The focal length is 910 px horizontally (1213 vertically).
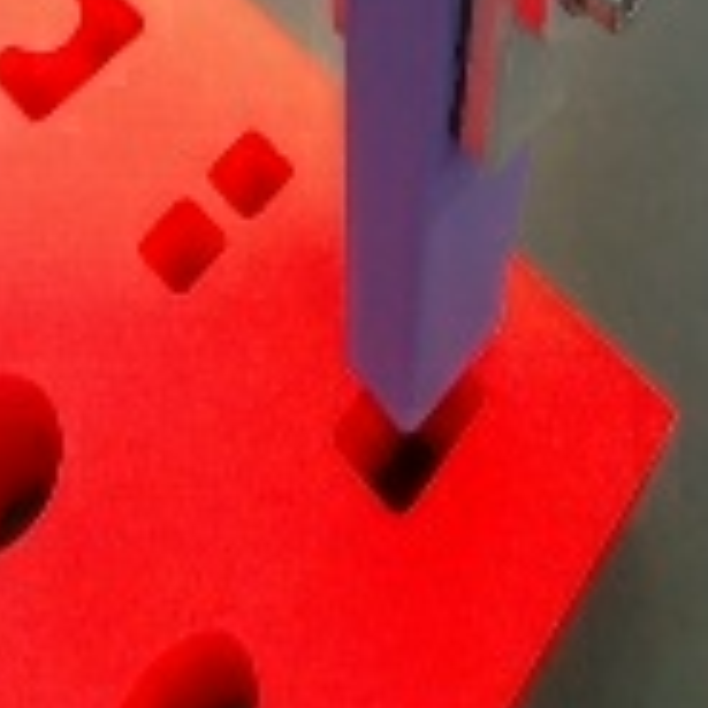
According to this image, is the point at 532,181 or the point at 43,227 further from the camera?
the point at 532,181

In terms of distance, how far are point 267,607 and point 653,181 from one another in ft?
0.60

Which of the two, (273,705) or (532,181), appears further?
(532,181)

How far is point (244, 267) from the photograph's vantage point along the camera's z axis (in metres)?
0.24

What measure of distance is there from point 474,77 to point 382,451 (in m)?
0.13

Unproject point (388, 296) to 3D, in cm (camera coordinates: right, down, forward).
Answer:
(0.7, -0.8, 17.0)

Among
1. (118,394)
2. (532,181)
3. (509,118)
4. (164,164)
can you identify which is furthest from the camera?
(532,181)

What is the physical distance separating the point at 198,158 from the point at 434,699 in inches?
4.94

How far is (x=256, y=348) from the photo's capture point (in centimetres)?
22.9

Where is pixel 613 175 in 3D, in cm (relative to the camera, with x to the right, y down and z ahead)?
(9.1, -4.7, 31.0)

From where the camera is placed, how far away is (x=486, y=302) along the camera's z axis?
0.620ft

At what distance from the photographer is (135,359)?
0.747ft

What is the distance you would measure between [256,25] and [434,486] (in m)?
0.12

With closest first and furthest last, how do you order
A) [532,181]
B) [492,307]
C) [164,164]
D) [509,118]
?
[509,118] → [492,307] → [164,164] → [532,181]

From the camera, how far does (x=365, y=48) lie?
13.5 centimetres

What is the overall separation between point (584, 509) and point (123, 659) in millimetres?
106

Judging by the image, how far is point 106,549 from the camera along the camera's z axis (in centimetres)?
21.0

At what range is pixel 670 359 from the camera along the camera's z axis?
283mm

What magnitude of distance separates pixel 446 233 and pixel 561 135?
17.5cm

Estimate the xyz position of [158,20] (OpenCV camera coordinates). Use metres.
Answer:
(-0.060, -0.076, 0.271)

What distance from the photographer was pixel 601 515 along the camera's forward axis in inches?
8.39

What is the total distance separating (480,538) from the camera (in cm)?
21.1

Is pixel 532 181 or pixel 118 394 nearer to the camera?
pixel 118 394
